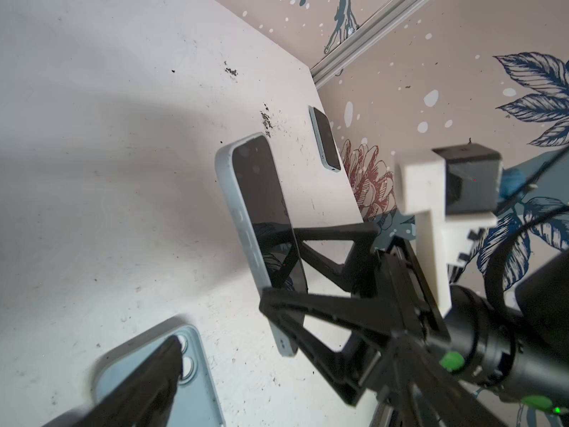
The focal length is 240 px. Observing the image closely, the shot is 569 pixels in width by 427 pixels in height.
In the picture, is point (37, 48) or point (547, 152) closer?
point (37, 48)

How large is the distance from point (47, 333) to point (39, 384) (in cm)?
2.6

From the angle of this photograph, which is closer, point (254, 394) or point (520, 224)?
point (254, 394)

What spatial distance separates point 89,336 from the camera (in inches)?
6.60

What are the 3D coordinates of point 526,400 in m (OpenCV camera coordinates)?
(0.151, 0.108, 0.150)

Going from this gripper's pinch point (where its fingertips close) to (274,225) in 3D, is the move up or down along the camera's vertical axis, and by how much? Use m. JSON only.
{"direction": "up", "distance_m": 0.041}

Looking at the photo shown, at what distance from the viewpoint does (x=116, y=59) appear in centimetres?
24.3

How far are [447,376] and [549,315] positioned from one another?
12.2cm

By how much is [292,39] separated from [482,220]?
0.606 meters

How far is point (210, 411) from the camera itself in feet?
0.691

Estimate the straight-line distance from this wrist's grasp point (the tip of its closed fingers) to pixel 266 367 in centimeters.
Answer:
20.5

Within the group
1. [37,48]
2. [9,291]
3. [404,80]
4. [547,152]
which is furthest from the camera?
[404,80]

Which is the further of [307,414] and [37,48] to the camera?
[307,414]

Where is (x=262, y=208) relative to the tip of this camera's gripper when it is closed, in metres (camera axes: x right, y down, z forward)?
(-0.015, -0.052, 0.062)

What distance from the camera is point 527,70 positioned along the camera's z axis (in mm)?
448

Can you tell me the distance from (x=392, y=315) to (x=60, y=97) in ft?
0.940

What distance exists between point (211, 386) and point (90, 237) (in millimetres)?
154

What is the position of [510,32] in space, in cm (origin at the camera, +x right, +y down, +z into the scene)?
(44.5, -33.3, 45.9)

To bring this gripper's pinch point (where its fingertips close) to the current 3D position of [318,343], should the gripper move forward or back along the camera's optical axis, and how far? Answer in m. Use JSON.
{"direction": "forward", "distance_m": 0.058}

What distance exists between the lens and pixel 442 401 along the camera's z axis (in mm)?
67

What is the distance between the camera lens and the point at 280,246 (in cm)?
17.3

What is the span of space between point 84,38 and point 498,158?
340 mm

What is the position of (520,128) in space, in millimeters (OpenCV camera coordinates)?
(463, -156, 462)

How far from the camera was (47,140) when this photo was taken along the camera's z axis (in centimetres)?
18.2

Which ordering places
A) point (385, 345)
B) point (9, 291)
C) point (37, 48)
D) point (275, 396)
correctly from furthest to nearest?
point (275, 396), point (37, 48), point (9, 291), point (385, 345)

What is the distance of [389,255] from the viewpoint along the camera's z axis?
17.9cm

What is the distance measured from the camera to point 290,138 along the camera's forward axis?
46.3 cm
